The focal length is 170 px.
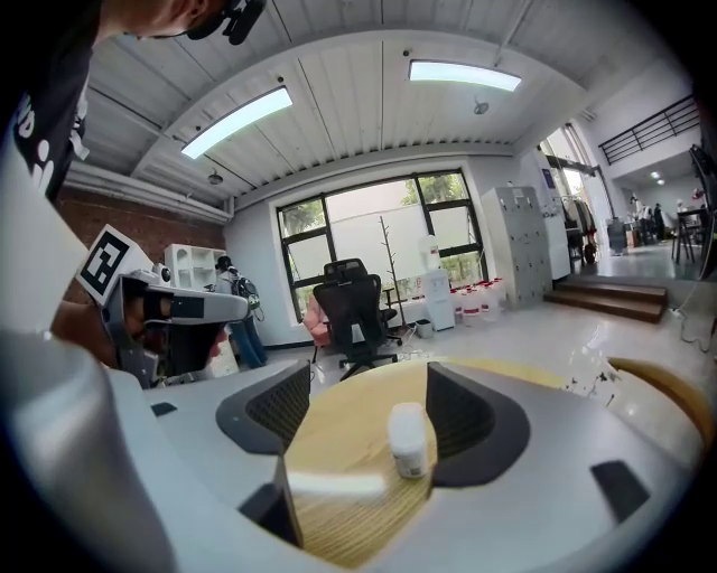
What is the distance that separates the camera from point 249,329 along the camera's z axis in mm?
2044

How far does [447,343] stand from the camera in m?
1.855

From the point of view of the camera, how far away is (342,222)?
2.906m

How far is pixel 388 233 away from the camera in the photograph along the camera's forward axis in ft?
9.383

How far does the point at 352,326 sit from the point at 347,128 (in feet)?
8.038

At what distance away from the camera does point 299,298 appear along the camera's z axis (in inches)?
120.21

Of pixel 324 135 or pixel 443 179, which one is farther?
pixel 443 179

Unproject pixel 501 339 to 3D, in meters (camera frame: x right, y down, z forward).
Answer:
(1.529, 0.658, 1.513)

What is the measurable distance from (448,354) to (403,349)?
1.785 ft

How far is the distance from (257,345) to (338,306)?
1.720 meters

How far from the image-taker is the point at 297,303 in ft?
9.966

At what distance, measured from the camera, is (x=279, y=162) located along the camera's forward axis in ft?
7.063

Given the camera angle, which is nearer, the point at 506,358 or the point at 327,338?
the point at 506,358

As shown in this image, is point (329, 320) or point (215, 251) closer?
point (329, 320)

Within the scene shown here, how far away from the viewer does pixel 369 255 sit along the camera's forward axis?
2887mm

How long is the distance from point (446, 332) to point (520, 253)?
163.8 centimetres

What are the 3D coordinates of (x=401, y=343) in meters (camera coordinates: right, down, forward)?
(0.500, 0.824, 2.119)
